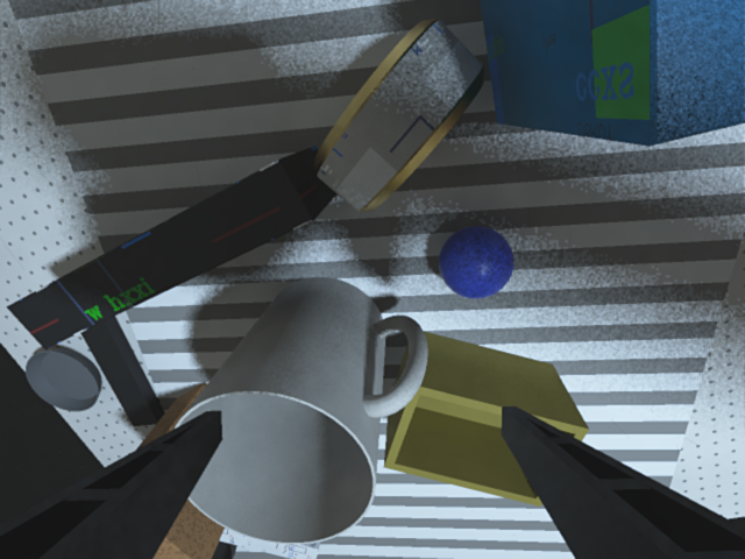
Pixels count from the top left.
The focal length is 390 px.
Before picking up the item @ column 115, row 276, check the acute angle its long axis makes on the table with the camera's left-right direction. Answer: Approximately 26 degrees.
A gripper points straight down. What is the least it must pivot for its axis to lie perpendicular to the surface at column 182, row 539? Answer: Approximately 90 degrees.
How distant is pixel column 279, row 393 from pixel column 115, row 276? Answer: Approximately 4 inches.
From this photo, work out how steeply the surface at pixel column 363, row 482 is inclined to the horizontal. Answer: Approximately 89 degrees.
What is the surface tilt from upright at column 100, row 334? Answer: Approximately 90 degrees.
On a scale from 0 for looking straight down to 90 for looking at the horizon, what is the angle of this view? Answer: Approximately 24 degrees.
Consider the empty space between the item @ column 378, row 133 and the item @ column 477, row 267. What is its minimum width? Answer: Approximately 2 inches.
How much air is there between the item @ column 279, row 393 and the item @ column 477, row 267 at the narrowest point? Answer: Approximately 1 inch.
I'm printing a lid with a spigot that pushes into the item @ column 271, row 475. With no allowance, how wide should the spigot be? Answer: Approximately 4 inches.
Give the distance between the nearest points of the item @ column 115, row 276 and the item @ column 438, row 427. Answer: Approximately 4 inches.
